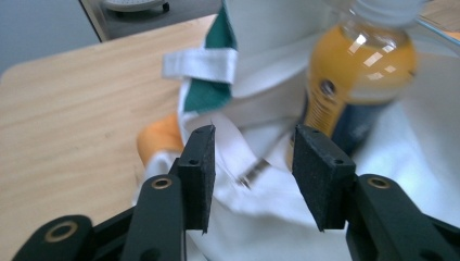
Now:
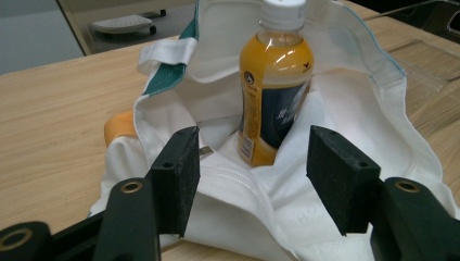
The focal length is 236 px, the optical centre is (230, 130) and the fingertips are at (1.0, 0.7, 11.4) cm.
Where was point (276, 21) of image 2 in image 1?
[377, 10]
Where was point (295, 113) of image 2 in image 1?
[369, 130]
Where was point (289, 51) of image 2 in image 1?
[387, 53]
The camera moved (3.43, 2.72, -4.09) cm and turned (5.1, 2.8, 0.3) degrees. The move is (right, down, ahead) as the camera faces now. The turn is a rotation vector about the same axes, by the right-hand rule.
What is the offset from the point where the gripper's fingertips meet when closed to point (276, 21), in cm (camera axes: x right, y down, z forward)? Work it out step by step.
Match in image 1: (377, 10)
Lens distortion: small
With the camera's turn undone = (377, 10) rotated by (-5.1, -2.8, -0.3) degrees = (356, 38)
Parallax in x = 356 − 276 = 80 px
Pixels from centre = 356 − 230 = 126 px
Depth = (focal length × move right − pixels from centre × move ahead) / parallax = (236 × 3.43 − 126 × (-4.09)) / 80 = (809.48 − (-515.34)) / 80 = 1324.82 / 80 = 16.6 cm
Right of the camera = (x − centre x) × depth / focal length = (276 − 230) × 16.6 / 236 = 3.2 cm
Down from the camera = (y − centre y) × depth / focal length = (21 − 130) × 16.6 / 236 = -7.7 cm
From the fingertips = (right, down, depth) − fingertips = (3.2, -7.7, 16.6) − (1.0, 0.7, 11.4) = (2.2, -8.4, 5.2) cm
Between the fingers? no
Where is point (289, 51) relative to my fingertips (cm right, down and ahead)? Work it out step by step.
Match in image 1: (387, 53)
Lens distortion: small
With the camera's turn undone = (387, 53) rotated by (-5.1, -2.8, -0.3) degrees = (367, 77)
Parallax in x = 367 − 289 = 78 px
Pixels from centre = 367 − 230 = 137 px
Depth = (focal length × move right − pixels from centre × move ahead) / parallax = (236 × 3.43 − 137 × (-4.09)) / 78 = (809.48 − (-560.33)) / 78 = 1369.81 / 78 = 17.6 cm
Right of the camera = (x − centre x) × depth / focal length = (289 − 230) × 17.6 / 236 = 4.4 cm
Down from the camera = (y − centre y) × depth / focal length = (51 − 130) × 17.6 / 236 = -5.9 cm
From the fingertips = (right, down, depth) − fingertips = (4.4, -5.9, 17.6) − (1.0, 0.7, 11.4) = (3.4, -6.6, 6.2) cm
Between the fingers? no
